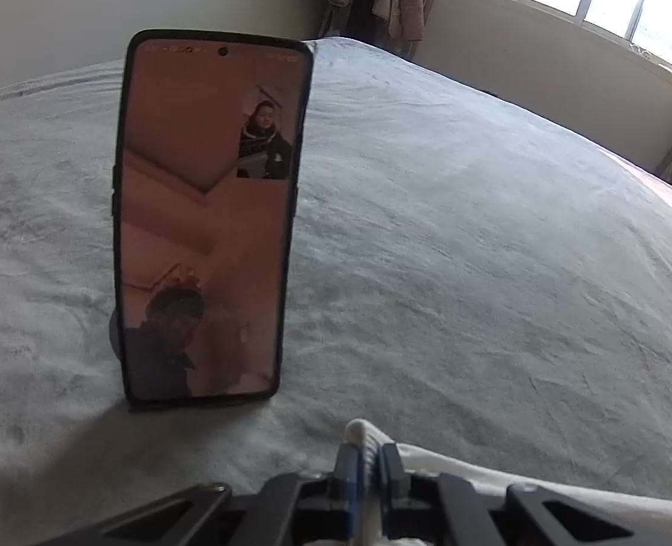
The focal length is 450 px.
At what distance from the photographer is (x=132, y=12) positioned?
1.31m

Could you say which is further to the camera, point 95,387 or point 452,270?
point 452,270

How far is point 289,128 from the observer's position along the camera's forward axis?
0.18 meters

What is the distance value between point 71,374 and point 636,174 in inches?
53.82

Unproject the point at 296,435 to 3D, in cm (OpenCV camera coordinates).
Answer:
(-1.9, 7.4, 19.7)

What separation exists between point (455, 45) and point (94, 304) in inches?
100.14

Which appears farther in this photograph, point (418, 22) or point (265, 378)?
point (418, 22)

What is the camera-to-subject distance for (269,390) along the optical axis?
0.694ft

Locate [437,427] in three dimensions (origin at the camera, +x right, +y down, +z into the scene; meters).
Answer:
(0.051, 0.077, 0.212)

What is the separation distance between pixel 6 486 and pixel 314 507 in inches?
5.81

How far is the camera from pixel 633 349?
1.030 feet

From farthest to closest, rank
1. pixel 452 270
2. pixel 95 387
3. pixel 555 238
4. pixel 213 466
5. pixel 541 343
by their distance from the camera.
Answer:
pixel 555 238, pixel 452 270, pixel 541 343, pixel 95 387, pixel 213 466

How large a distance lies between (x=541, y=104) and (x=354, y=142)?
2.12m

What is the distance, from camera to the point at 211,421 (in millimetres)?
193

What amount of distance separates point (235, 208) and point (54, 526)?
0.491 feet

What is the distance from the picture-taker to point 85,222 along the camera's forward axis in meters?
0.30

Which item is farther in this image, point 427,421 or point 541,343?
point 541,343

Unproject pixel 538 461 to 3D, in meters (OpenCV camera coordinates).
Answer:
(0.107, 0.096, 0.204)

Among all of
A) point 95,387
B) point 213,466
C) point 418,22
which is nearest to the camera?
point 213,466

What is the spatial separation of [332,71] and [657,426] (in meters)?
1.01

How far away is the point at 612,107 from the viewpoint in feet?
6.53

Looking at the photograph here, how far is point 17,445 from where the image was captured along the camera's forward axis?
6.06 inches

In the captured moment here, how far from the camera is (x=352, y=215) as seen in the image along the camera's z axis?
1.255ft
